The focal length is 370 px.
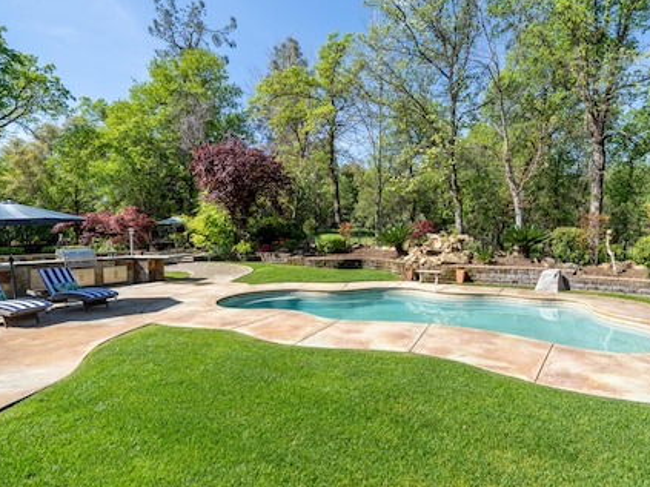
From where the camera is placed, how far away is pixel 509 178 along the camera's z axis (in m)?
12.9

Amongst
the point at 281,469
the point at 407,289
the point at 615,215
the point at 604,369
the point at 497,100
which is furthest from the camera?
the point at 615,215

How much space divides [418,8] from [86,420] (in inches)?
653

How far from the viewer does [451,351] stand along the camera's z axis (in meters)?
4.77

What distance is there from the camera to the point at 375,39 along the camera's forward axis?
51.8 feet

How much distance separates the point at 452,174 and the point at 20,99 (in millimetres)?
20091

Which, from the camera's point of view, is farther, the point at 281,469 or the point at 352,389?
the point at 352,389

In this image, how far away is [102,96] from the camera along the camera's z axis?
2795 cm

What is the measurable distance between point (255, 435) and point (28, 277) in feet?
30.3

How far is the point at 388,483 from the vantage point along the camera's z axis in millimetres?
2400

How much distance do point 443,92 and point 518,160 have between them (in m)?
6.08

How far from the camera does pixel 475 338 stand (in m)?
5.21

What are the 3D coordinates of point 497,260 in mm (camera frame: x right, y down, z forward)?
(5916, 572, 11540)

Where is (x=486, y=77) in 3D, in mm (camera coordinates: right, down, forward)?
(7353, -7490, 15244)

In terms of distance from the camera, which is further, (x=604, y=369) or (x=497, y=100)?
(x=497, y=100)

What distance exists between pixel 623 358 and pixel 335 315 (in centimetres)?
549

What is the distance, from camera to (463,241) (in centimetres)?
1214

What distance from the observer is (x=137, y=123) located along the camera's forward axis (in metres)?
23.7

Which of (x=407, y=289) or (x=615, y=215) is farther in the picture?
(x=615, y=215)

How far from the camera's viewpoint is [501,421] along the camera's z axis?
293 cm

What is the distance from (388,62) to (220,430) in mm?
16627

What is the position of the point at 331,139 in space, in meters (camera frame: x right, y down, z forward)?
(0.63, -6.20, 21.73)

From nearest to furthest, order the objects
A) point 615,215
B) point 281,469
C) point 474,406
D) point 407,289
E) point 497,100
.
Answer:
point 281,469
point 474,406
point 407,289
point 497,100
point 615,215
